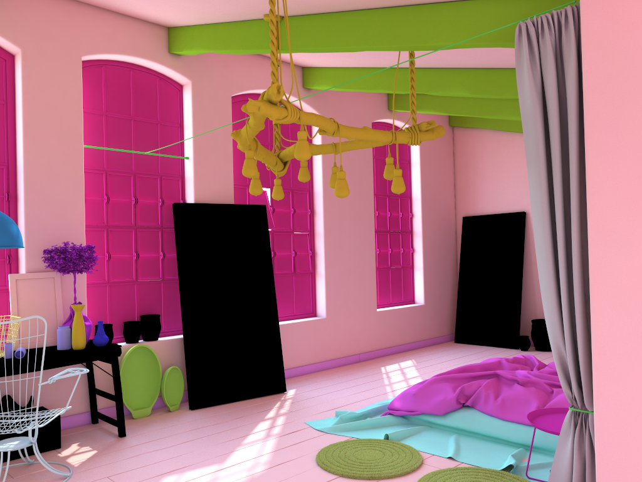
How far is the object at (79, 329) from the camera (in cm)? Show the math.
Edge pixels: (77, 304), (78, 350)
True size ≈ 39.6 cm
Size in the image = √((78 − 77)² + (350 − 304)²) = 46 px
Focal length ≈ 560 px
Distance from the camera = focal length × true size ÷ size in the image = 560 × 39.6 ÷ 46 = 482.1 cm
